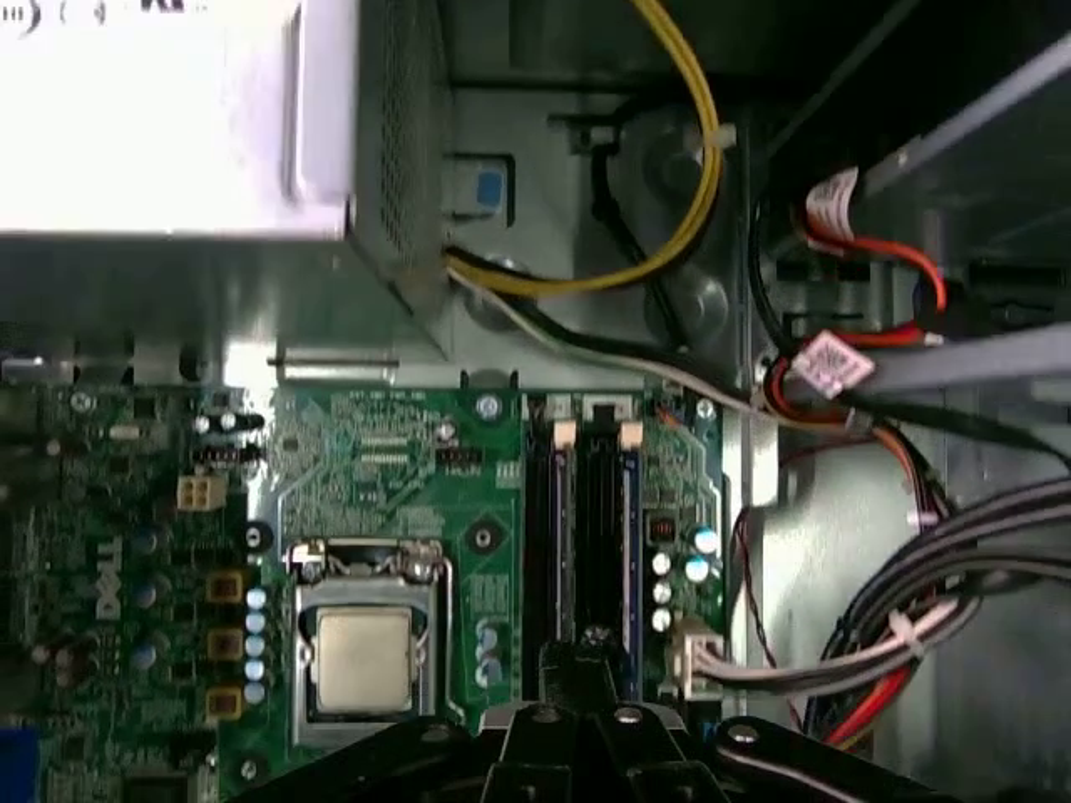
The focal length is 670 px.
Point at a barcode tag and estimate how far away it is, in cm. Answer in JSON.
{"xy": [830, 367], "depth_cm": 15.4}
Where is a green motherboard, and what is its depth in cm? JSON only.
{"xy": [210, 547], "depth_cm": 21.6}
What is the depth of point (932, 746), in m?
0.244
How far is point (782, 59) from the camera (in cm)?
21.2
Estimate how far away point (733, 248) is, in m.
0.238
